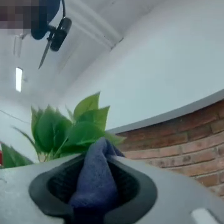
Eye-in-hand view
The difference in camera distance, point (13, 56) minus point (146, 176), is 119 cm.
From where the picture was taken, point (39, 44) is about 122 cm away.
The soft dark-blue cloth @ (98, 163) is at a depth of 8 cm.
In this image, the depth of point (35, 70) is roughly 170 cm.
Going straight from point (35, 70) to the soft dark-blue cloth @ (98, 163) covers 268 cm.
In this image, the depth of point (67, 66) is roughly 180 cm.
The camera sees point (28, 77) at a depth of 184 cm.
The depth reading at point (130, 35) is 107 cm.
